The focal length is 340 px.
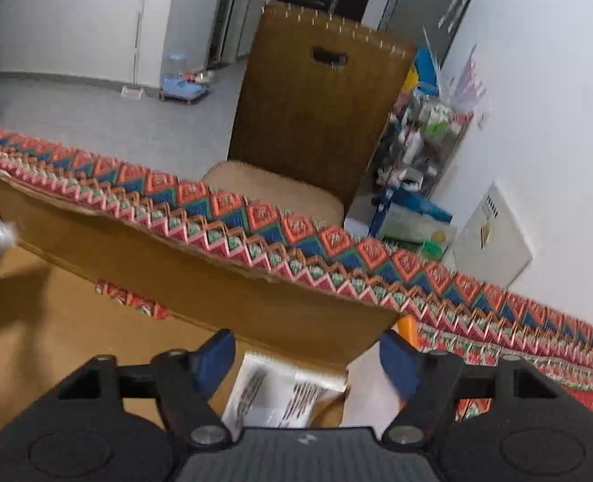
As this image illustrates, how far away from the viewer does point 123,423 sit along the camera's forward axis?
53 millimetres

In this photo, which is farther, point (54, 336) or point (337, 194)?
point (337, 194)

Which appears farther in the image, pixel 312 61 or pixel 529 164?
pixel 529 164

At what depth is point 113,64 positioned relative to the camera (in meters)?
2.12

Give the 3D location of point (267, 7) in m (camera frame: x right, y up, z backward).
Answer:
(-0.076, 0.576, -0.681)

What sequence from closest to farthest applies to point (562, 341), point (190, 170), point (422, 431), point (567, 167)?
point (422, 431)
point (562, 341)
point (567, 167)
point (190, 170)

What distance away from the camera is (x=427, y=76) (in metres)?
1.78

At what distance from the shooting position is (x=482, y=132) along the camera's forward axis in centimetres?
124.4

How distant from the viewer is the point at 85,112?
1.90m

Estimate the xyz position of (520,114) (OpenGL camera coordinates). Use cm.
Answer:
(79.8, 47.2, -95.5)

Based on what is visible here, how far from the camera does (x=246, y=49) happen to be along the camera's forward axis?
12.083 feet

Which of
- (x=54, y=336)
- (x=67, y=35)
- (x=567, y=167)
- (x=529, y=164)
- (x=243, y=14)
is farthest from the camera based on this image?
(x=243, y=14)

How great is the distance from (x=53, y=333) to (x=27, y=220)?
0.273 feet

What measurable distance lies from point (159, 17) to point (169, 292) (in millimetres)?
2500

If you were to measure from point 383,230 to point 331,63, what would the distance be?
2.403 feet

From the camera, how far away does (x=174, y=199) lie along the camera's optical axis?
29.1cm

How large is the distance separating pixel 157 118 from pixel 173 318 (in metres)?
2.18

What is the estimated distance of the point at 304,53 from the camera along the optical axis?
720mm

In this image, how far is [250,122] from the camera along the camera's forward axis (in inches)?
32.44

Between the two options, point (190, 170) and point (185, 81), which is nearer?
point (190, 170)

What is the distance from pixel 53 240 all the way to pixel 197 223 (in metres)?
0.12

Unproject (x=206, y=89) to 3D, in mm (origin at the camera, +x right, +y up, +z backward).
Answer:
(-712, 1195, -2399)

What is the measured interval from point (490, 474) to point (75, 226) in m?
0.22
